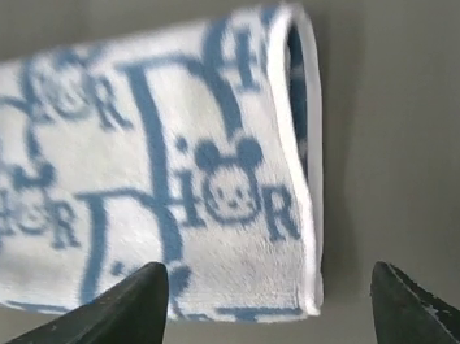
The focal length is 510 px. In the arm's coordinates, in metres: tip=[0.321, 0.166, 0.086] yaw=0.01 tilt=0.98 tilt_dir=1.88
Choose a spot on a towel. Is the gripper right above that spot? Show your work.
Towel: pixel (168, 147)
Where the gripper would land: (340, 259)
Gap right in the picture ≈ -0.070 m
Gap up in the picture ≈ 0.048 m
Picture right, in the arm's axes = (cos(yaw), sin(yaw)) = (cos(0.01), sin(0.01)) = (1.000, 0.010)
Picture up, in the arm's axes = (-sin(yaw), cos(yaw)) = (-0.010, 1.000)
Move = gap right × picture right + gap up × picture up = -0.070 × (1.000, 0.010) + 0.048 × (-0.010, 1.000) = (-0.070, 0.047) m
Goal = tip + move = (0.321, 0.166) + (-0.070, 0.047) = (0.251, 0.213) m
Distance to move = √((-0.070)² + 0.047²) = 0.084 m
Lined up (within 0.02 m)? 0.084 ≥ 0.02, so no
